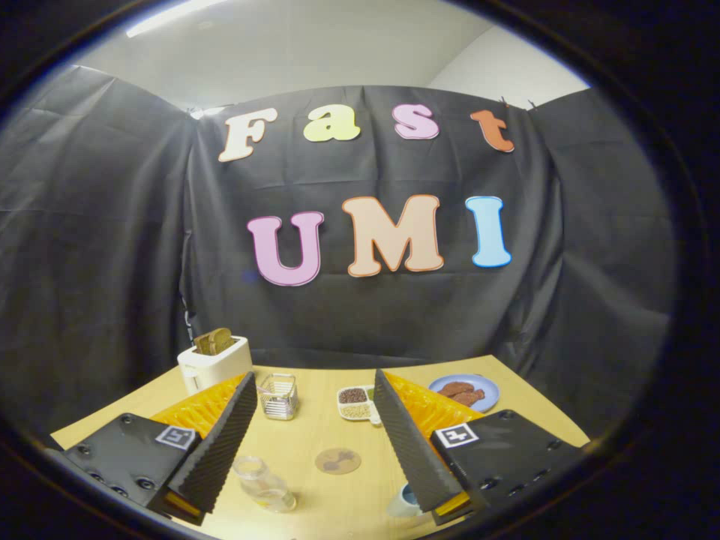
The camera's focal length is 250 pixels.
[INFO] more remote of point x=403, y=447 and point x=352, y=277: Point x=352, y=277.
[INFO] point x=368, y=365 depth: 86.9 cm.
[INFO] distance camera to point x=311, y=420: 45.2 cm.
[INFO] point x=128, y=279 z-depth: 59.9 cm.
[INFO] camera range to point x=361, y=330: 86.7 cm.
[INFO] 3D dist point x=368, y=365 to point x=361, y=330: 16.7 cm.
[INFO] point x=481, y=387 range from camera: 53.0 cm.
[INFO] distance between point x=352, y=277 and point x=311, y=420: 55.3 cm.
